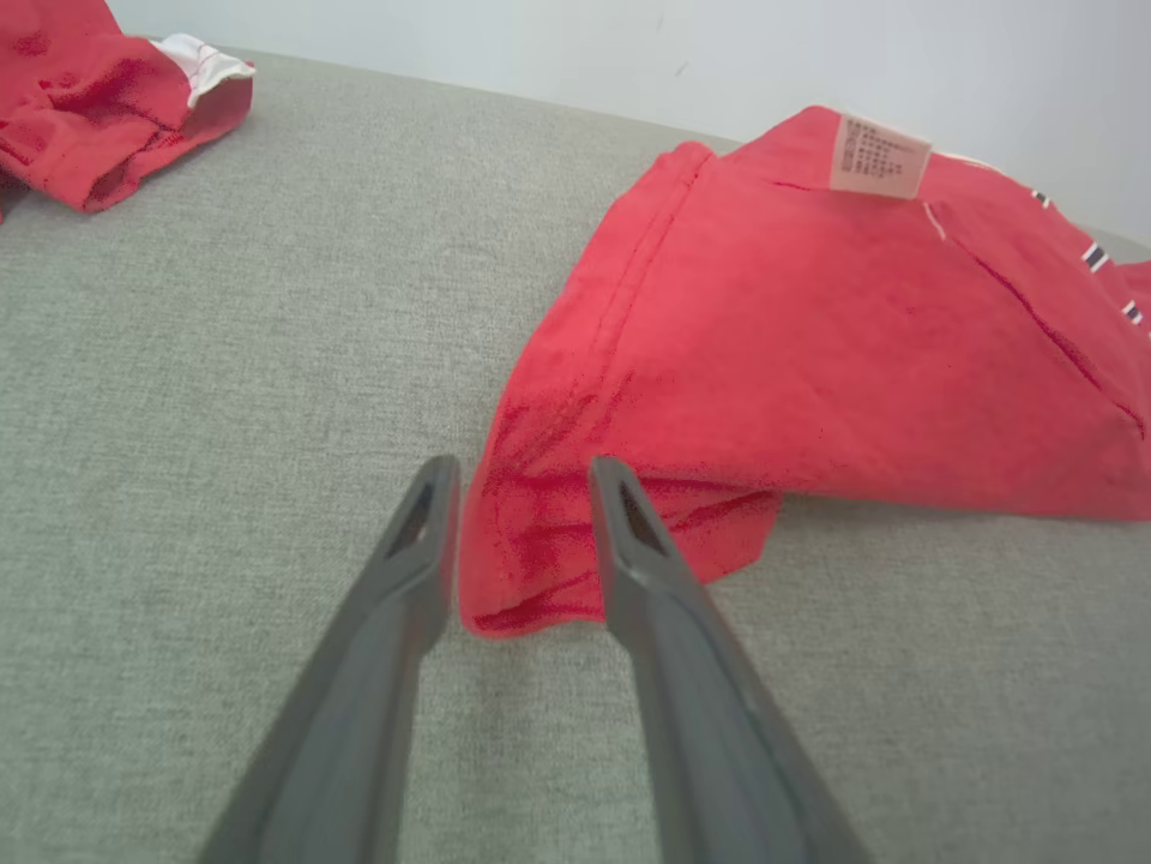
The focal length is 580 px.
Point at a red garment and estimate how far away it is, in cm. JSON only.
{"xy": [793, 343], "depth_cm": 15.7}
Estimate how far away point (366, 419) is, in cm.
16.6
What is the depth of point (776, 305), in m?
0.158
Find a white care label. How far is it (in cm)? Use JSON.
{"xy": [878, 154], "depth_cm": 17.3}
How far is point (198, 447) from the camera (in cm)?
15.3
